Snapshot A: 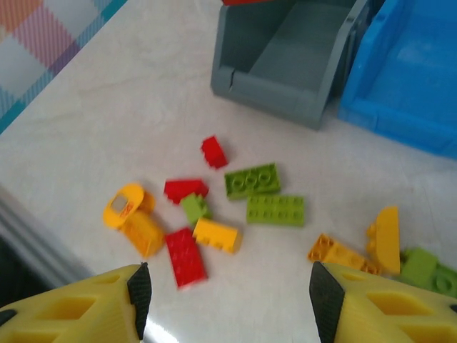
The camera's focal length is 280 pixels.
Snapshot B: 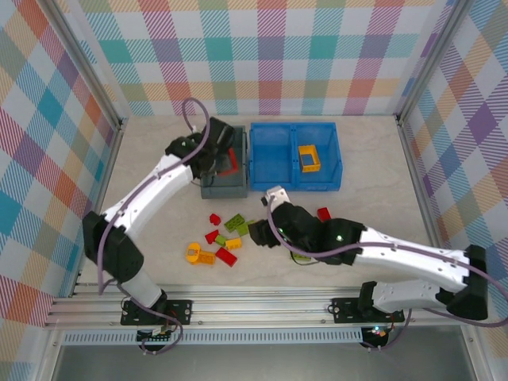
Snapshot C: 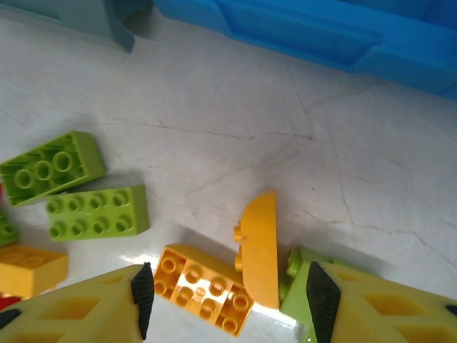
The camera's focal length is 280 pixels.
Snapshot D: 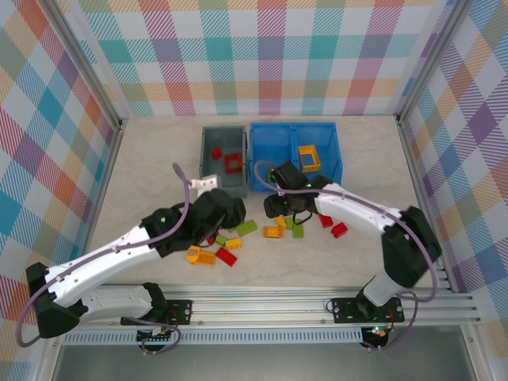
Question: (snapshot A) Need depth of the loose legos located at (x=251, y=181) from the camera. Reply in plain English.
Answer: In camera coordinates, the loose legos located at (x=251, y=181) has a depth of 336 mm.

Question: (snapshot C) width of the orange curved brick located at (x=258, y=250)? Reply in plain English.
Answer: In reality, the orange curved brick located at (x=258, y=250) is 21 mm wide.

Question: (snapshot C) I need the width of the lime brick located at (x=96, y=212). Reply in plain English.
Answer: The real width of the lime brick located at (x=96, y=212) is roughly 31 mm.

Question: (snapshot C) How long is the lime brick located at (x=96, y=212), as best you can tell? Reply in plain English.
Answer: From one end to the other, the lime brick located at (x=96, y=212) is roughly 66 mm.

